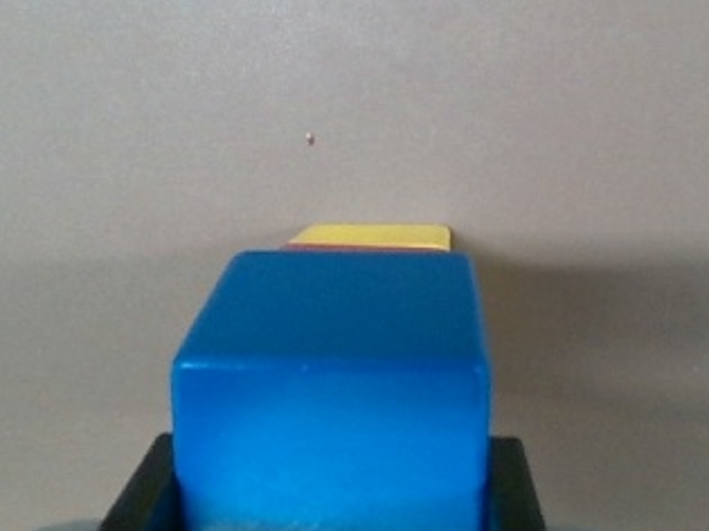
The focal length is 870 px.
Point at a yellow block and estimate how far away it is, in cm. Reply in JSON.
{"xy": [343, 235], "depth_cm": 29.1}
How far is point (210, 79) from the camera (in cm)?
30.5
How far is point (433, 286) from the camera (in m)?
0.156
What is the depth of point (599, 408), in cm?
30.2
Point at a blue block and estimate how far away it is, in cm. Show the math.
Position in the image: (334, 370)
Edge pixels: (173, 435), (486, 440)
Span in pixels = √((486 - 173)² + (440 - 435)²) = 313 px
True span ≈ 4.7 cm
Depth = focal length × true span / span in pixels = 870 × 4.7 / 313 = 13.1 cm
